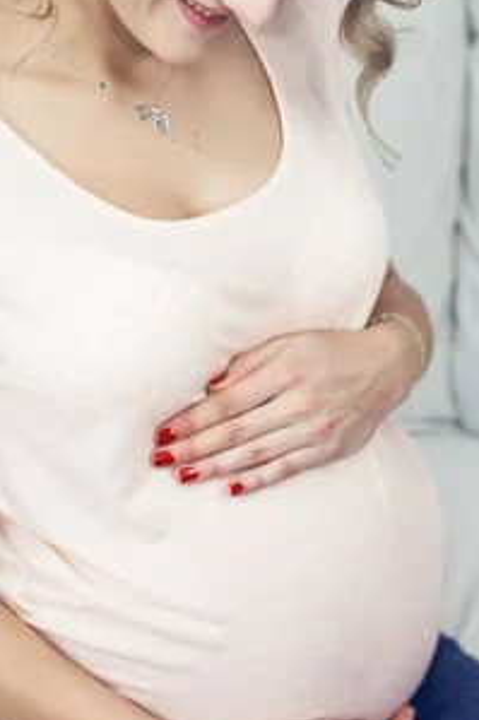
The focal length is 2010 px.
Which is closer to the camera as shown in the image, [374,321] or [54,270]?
[54,270]

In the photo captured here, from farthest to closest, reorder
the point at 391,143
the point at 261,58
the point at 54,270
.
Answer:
the point at 391,143 → the point at 261,58 → the point at 54,270

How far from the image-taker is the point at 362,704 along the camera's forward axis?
4.37 feet

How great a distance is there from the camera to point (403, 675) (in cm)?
135

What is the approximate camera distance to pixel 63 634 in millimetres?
1277

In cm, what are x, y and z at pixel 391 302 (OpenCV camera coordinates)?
(11, -4, 152)

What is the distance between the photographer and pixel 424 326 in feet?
5.00

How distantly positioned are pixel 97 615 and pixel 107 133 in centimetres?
30

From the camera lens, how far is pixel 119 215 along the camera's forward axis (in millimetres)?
1232

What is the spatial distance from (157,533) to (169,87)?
0.31m

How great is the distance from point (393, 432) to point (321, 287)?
0.13 meters

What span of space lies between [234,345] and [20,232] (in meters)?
0.17

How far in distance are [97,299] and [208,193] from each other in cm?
14

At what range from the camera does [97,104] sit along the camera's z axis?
4.24 feet

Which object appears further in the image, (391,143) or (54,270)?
(391,143)

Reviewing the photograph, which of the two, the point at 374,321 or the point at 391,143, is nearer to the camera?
the point at 374,321

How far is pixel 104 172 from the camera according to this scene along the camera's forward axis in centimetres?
127

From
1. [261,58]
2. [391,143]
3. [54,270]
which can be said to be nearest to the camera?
[54,270]

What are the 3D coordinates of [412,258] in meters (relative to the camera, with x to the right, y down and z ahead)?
(0.17, -0.10, 1.93)

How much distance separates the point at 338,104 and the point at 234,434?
32cm

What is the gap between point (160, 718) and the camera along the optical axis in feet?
4.22

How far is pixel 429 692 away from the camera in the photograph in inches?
57.0

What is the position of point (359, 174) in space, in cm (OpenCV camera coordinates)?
(8, -13, 141)
